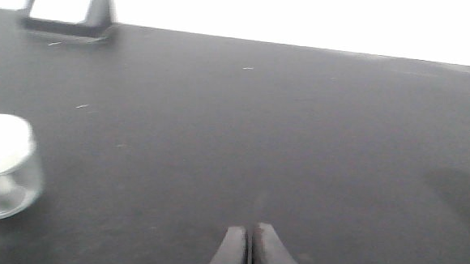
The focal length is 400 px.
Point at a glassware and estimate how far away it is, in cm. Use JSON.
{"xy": [9, 168], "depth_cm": 36.3}
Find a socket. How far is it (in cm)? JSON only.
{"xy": [66, 10], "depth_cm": 72.2}
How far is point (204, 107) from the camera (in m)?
0.592
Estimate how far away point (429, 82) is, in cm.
72.9
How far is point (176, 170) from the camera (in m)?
0.478
